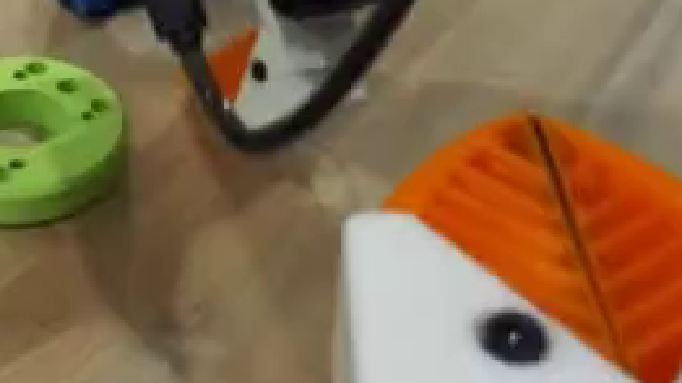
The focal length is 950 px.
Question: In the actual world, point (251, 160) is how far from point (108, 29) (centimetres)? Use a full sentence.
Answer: The distance of point (251, 160) from point (108, 29) is about 11.7 centimetres.

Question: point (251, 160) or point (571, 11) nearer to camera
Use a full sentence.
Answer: Of point (571, 11) and point (251, 160), the one nearer the lens is point (251, 160).

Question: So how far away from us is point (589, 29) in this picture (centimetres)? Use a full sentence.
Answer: The estimated depth of point (589, 29) from the camera is 55.3 centimetres.

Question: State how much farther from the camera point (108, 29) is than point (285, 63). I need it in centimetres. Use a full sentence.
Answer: The range offset of point (108, 29) beyond point (285, 63) is 10.4 centimetres.

